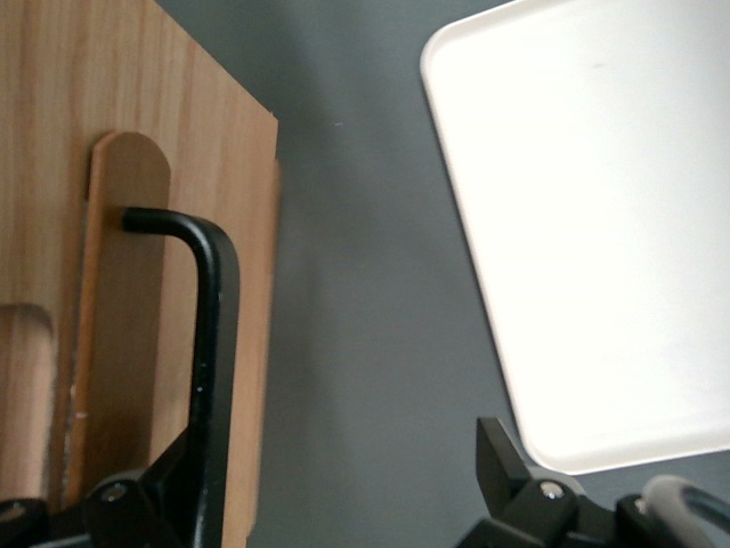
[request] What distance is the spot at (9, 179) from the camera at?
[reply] Somewhere near 4.0 inches.
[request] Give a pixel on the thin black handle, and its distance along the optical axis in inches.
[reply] (210, 341), 4.8 inches
